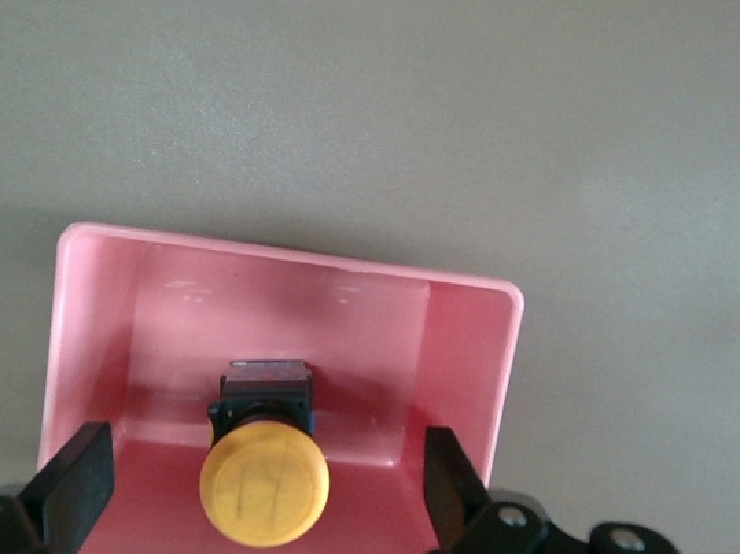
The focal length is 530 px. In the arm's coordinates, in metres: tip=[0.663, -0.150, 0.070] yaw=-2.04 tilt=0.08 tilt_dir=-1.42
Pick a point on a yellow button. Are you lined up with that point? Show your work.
Yellow button: at (265, 491)
Spot straight below the gripper: (273, 439)
Error right in the image: about -0.003 m
Error up in the image: about -0.013 m
Image right, in the arm's axes = (cos(yaw), sin(yaw)) = (cos(-2.04), sin(-2.04)) = (-0.452, -0.892)
Image up, in the arm's axes = (-sin(yaw), cos(yaw)) = (0.892, -0.452)
Move = error right * image right + error up * image up = -0.003 * (-0.452, -0.892) + (-0.013) * (0.892, -0.452) = (-0.010, 0.009) m
Target = tip + move = (0.663, -0.150) + (-0.010, 0.009) = (0.653, -0.141) m
Distance to move = sqrt((-0.010)^2 + 0.009^2) = 0.013 m
Lined up (within 0.02 m)? 0.013 < 0.02, so yes
